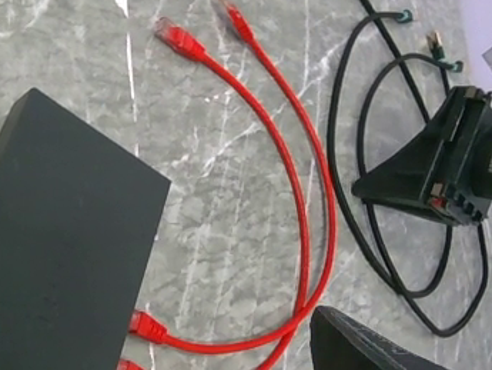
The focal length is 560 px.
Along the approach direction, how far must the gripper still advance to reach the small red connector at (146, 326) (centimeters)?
Estimated 8.9 cm.
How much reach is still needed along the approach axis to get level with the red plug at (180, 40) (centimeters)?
Around 28.0 cm to go.
